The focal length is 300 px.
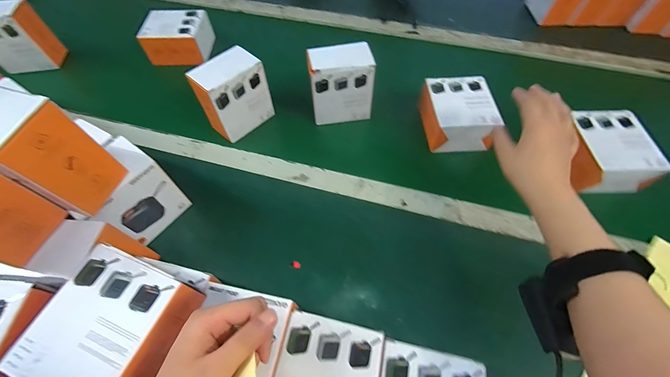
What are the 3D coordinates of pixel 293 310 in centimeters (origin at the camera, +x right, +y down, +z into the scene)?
(-4.4, 12.9, 32.0)

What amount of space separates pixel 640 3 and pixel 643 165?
1.481 feet

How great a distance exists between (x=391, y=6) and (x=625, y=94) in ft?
1.814

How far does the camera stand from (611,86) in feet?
2.091

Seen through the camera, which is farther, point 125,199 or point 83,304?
point 125,199

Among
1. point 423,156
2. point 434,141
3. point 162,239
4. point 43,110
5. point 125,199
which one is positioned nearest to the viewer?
point 43,110

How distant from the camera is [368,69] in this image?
1.529 ft

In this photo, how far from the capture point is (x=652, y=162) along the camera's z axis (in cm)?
41.8

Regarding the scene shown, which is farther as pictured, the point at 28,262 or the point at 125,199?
the point at 125,199

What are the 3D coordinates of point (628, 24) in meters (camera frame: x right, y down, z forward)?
(0.634, -0.355, 0.656)

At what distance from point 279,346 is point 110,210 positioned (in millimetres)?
247

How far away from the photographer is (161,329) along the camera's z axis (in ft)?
0.855

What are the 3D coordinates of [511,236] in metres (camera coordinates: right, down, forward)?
(0.245, 0.067, 0.422)

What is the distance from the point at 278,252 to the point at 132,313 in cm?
19.0

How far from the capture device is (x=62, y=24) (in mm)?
855

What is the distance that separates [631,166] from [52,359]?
68.4cm

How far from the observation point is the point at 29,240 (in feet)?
0.959

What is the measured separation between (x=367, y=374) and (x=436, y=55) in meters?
0.729

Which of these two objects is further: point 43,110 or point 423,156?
point 423,156

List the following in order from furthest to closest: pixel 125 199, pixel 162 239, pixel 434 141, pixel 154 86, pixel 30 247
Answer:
pixel 154 86 > pixel 434 141 > pixel 162 239 > pixel 125 199 > pixel 30 247

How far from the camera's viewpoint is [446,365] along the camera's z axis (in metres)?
0.292

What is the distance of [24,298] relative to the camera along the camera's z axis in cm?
26.7

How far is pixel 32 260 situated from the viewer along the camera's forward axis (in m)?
0.298
